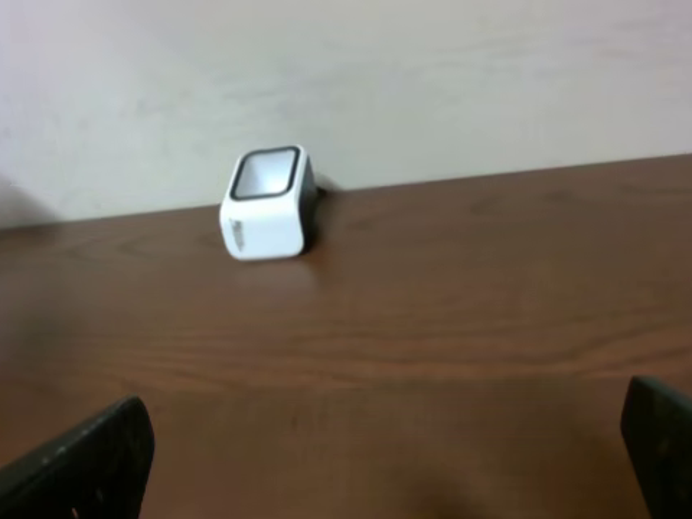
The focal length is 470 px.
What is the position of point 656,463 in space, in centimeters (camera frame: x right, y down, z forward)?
(5.7, 3.7, 8.2)

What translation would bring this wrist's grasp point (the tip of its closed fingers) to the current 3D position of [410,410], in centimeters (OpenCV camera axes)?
(3.6, 6.3, 20.6)

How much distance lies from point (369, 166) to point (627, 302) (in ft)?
1.120

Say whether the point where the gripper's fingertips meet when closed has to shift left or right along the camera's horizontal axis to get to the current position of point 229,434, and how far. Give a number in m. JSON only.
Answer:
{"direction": "left", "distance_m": 0.082}

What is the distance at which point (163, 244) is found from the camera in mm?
588

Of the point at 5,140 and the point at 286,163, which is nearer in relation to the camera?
the point at 286,163

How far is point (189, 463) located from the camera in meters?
0.303

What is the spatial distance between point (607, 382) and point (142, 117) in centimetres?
59.0

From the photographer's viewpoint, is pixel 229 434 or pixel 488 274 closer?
pixel 229 434

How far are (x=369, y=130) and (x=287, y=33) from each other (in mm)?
139

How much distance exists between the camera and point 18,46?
0.583 meters

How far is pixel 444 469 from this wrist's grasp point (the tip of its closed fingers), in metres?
0.193

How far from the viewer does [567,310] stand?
34.7 centimetres

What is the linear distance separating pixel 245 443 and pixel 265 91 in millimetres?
406

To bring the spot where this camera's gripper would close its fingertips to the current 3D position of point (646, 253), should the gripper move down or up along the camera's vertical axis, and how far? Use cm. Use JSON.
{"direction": "up", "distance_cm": 4.0}

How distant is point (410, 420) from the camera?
29.4 centimetres

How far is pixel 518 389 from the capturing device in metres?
0.295

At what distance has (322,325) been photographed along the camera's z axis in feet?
1.294

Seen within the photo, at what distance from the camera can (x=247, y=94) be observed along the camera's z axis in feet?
1.852

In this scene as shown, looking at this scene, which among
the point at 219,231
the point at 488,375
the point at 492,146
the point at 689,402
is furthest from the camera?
the point at 219,231

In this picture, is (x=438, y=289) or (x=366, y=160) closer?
(x=438, y=289)

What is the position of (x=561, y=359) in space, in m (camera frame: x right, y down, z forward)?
(0.146, 0.068, 0.308)

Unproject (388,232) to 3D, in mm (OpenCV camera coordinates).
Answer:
(47, -29, 505)

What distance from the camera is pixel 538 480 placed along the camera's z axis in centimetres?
24.2

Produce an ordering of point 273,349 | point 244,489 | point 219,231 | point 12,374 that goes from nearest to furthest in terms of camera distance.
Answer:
point 244,489, point 273,349, point 12,374, point 219,231

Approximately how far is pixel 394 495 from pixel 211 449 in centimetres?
12.6

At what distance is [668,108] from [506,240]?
251mm
